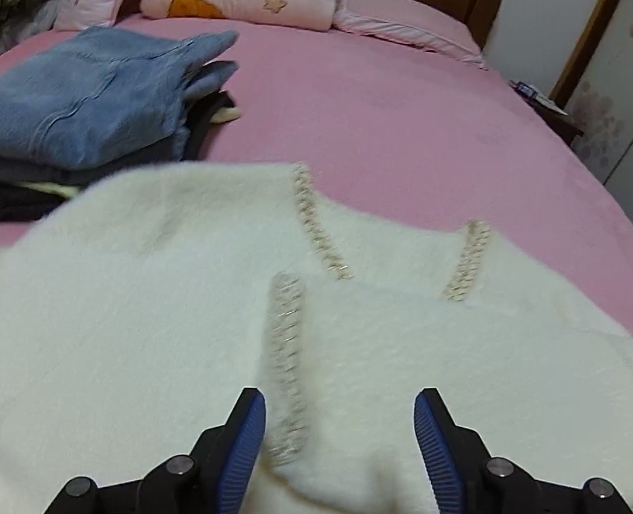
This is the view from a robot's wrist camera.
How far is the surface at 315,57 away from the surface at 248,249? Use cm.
64.5 cm.
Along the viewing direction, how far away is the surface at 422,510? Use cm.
14.3 cm.
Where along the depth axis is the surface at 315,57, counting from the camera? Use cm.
71.8 cm.
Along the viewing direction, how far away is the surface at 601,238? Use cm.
45.0 cm.
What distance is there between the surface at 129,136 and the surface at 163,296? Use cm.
12.6 cm.
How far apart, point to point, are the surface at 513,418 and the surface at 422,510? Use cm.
9.5 cm.
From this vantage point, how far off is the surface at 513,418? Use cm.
19.3 cm.
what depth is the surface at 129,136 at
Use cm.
23.2 cm.
